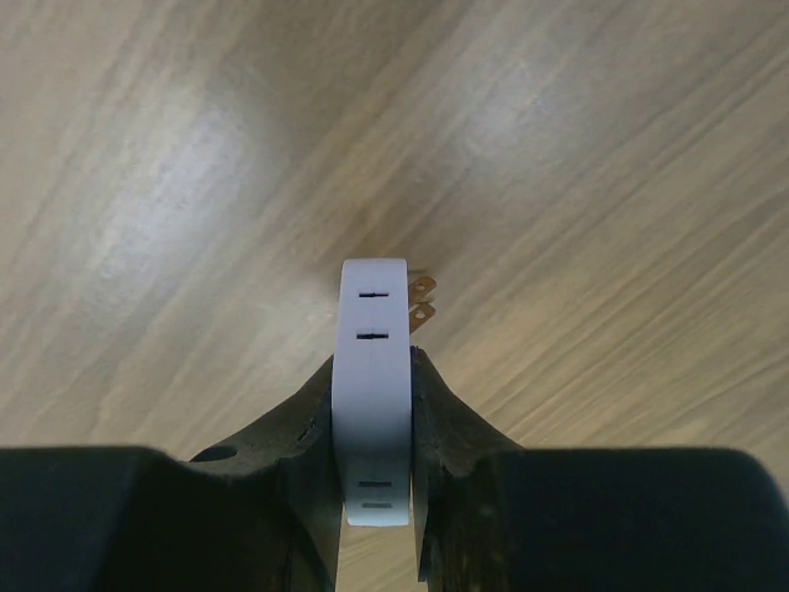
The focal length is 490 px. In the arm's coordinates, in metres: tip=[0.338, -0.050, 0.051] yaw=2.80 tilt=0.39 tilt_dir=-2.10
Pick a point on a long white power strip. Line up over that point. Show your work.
Long white power strip: at (371, 375)
Where the gripper would land: (379, 362)
Gap right in the image ≈ -0.004 m
Gap up in the image ≈ 0.019 m, ignoring height (the point only appears below the landing spot because of the viewpoint)
Image right, in the arm's axes = (cos(yaw), sin(yaw)) = (cos(2.80), sin(2.80)) = (-0.942, 0.335)
Image up, in the arm's axes = (-sin(yaw), cos(yaw)) = (-0.335, -0.942)
Move = gap right * image right + gap up * image up = -0.004 * (-0.942, 0.335) + 0.019 * (-0.335, -0.942) = (-0.003, -0.019) m
Target = tip + move = (0.338, -0.050) + (-0.003, -0.019) = (0.335, -0.069) m
Distance to move = sqrt((-0.003)^2 + (-0.019)^2) = 0.019 m
Lined up before the move (within 0.02 m)? 0.019 < 0.02, so yes
